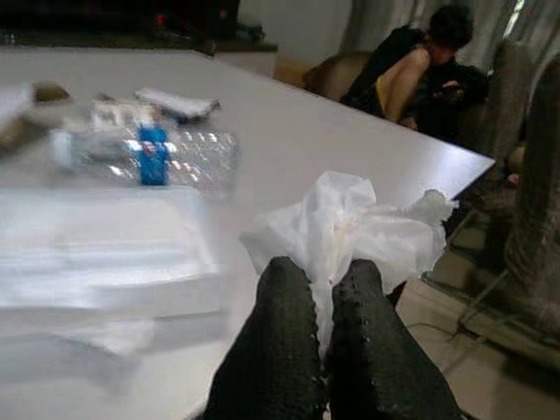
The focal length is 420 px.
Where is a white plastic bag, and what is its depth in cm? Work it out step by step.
Pixel: (339, 226)
Edges: (314, 187), (394, 287)
Size in the image = sqrt((394 - 314)^2 + (287 - 187)^2) = 128 px
Actual size ≈ 3.2 cm
Distance from the camera = focal length * actual size / size in the image = 420 * 3.2 / 128 = 10.5 cm
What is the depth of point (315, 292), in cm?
8.3
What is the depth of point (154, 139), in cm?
34.7
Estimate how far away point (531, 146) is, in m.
0.854
